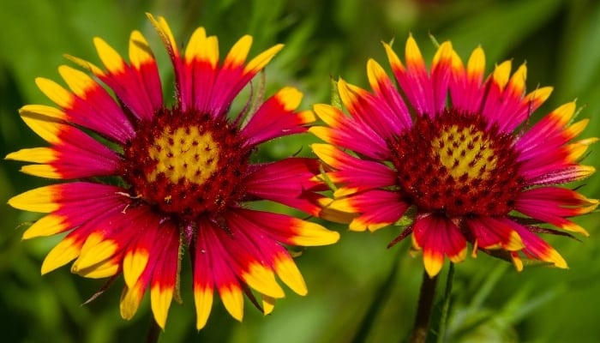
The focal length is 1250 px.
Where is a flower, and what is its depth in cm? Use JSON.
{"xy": [171, 177], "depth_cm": 24.0}
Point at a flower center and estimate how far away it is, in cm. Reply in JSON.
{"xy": [458, 165], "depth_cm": 24.6}
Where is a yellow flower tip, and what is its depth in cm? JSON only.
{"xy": [313, 234], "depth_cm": 23.2}
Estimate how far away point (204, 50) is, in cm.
25.9
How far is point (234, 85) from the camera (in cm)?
25.6
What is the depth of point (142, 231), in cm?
22.9
